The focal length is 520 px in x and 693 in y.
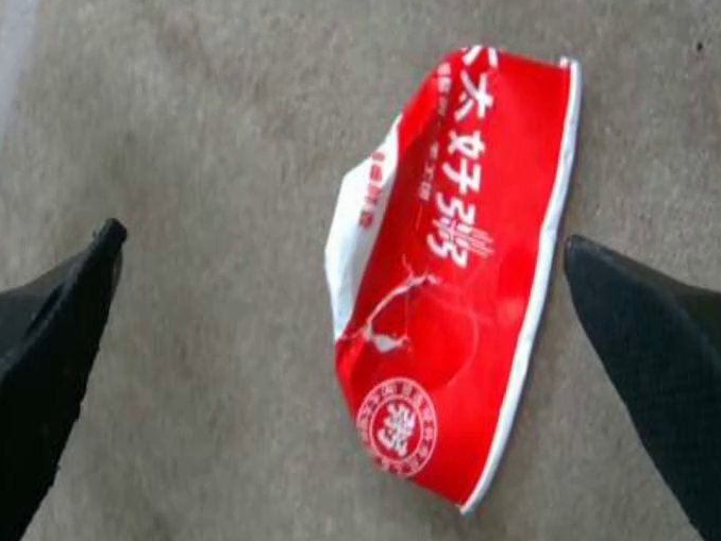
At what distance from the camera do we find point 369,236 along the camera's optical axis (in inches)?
9.34

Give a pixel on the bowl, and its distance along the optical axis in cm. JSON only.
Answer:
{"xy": [453, 282], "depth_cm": 25.5}

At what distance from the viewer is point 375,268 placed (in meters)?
0.24

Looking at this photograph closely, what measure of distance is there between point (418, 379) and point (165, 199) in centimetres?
22.8

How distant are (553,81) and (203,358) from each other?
25.3 centimetres

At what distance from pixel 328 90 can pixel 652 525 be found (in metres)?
0.24

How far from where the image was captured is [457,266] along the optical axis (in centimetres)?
25.4

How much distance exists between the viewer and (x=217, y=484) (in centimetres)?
35.1

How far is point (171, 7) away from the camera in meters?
0.38

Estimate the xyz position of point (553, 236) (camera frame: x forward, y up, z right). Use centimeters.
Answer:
(25.2, 1.2, 8.9)

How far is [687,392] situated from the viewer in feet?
0.30

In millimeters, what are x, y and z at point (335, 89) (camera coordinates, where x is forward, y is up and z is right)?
(326, 84, -15)

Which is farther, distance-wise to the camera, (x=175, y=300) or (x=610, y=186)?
(x=175, y=300)

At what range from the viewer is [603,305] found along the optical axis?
0.374 ft

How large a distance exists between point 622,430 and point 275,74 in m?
0.25

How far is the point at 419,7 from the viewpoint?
30.3cm

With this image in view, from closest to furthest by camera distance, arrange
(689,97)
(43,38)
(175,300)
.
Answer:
(689,97) → (175,300) → (43,38)

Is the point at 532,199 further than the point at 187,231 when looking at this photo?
No
